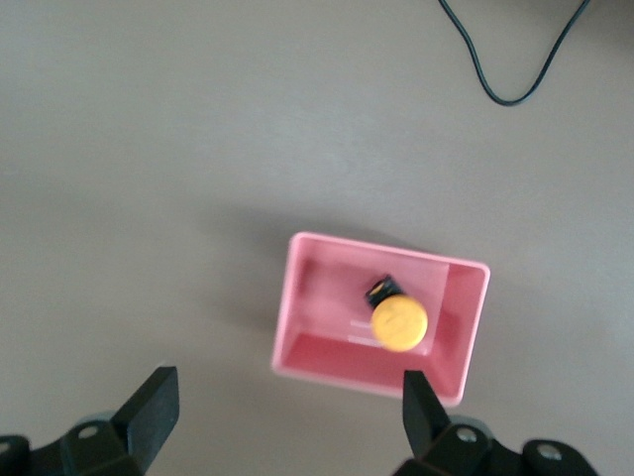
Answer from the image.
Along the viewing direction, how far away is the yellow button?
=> Maybe 27 cm.
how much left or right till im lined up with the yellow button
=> 7 cm to the right.
